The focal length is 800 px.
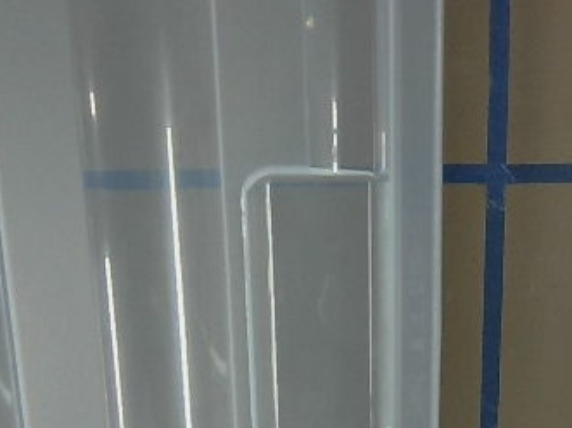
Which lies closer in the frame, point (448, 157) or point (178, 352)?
point (448, 157)

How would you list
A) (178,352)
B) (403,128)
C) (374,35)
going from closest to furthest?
(403,128) → (374,35) → (178,352)

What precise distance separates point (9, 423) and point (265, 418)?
0.14 metres

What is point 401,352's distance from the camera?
228 millimetres

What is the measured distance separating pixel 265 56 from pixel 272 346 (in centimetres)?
15.0

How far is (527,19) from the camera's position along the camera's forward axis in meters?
0.39

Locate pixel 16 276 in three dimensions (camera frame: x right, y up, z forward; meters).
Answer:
(-0.136, -0.033, 0.428)

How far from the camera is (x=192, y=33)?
1.311ft

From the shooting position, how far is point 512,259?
412 mm

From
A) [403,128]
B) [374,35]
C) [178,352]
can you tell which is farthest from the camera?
[178,352]

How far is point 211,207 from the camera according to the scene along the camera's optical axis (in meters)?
0.42

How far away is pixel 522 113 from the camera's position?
397mm

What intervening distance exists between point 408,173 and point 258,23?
20.7 cm

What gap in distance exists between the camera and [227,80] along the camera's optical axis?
40.3 cm

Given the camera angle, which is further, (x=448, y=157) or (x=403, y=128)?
(x=448, y=157)

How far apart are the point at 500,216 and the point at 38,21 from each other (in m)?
0.24

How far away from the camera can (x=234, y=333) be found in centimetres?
42.8

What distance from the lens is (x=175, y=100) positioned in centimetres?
40.6

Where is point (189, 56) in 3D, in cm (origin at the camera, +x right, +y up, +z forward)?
(-4.6, 7.6, 40.2)

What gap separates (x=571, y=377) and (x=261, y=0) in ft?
0.84

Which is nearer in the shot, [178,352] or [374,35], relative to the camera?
[374,35]

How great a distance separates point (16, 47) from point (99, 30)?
4.0cm

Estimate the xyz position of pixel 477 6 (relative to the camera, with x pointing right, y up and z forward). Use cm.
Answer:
(9.3, 10.1, 38.9)
